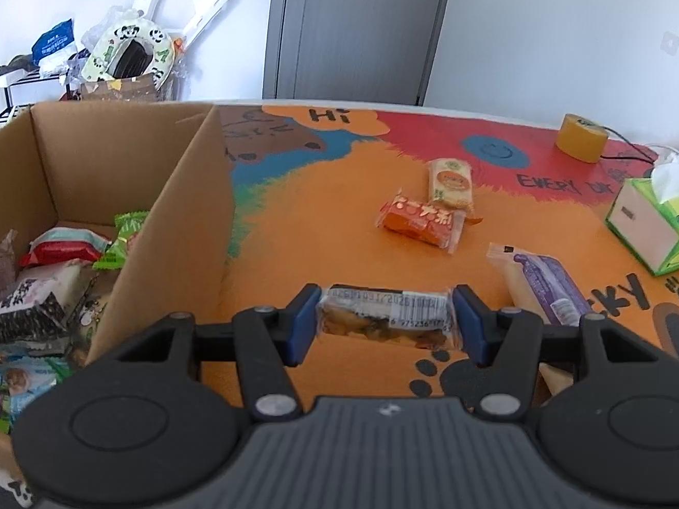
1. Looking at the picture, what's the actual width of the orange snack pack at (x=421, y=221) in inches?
Around 1.2 inches.
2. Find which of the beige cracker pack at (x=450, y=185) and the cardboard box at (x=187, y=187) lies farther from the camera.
The beige cracker pack.
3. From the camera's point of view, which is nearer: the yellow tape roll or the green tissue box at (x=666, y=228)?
The green tissue box.
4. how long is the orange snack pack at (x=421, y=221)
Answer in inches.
Around 2.6 inches.
